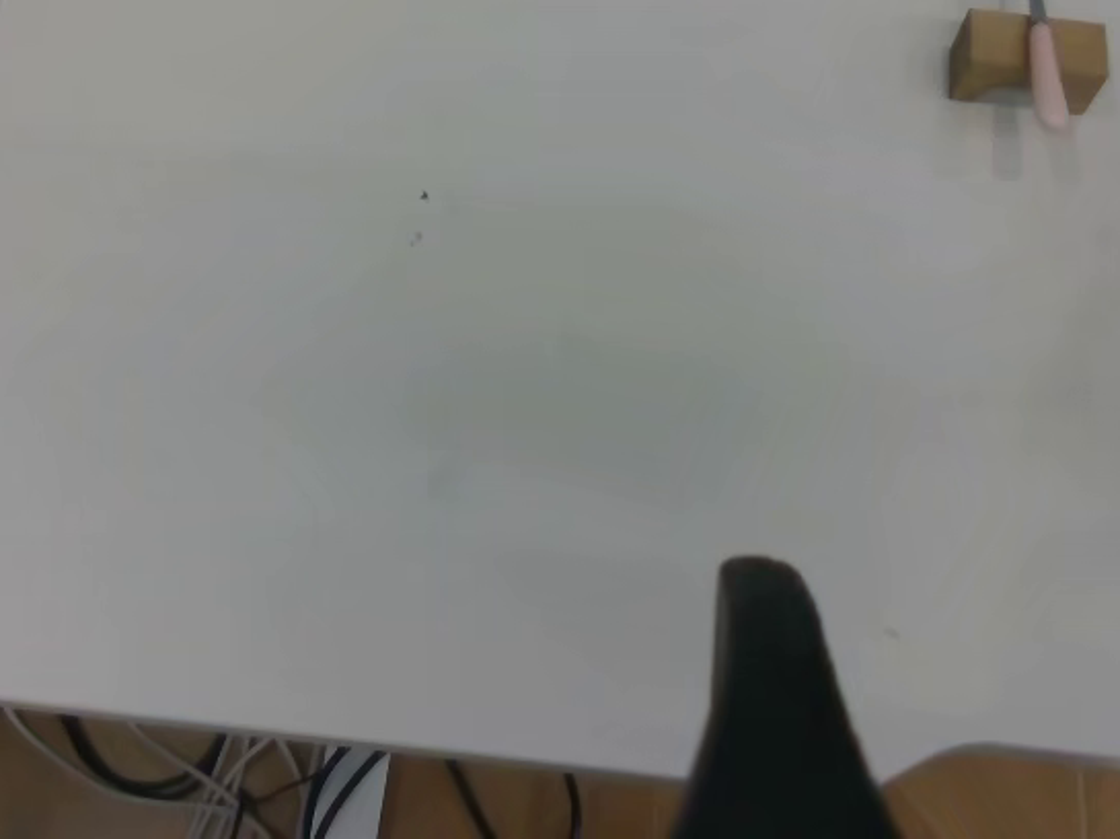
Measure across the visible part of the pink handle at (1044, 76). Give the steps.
Physical size: about 4.9 cm
Opposite edges: (1034, 23), (1055, 128)
Size in the image = sqrt((1055 - 1034)^2 + (128 - 23)^2) = 107 px
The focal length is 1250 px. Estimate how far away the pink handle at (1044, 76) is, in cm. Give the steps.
Distance from the camera = focal length * physical size / size in the image = 1250 * 4.9 / 107 = 57.2 cm
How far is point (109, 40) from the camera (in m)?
0.589
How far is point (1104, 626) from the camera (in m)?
0.470
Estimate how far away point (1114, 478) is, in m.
0.496
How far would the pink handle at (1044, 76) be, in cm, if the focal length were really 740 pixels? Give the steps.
Distance from the camera = focal length * physical size / size in the image = 740 * 4.9 / 107 = 33.9 cm
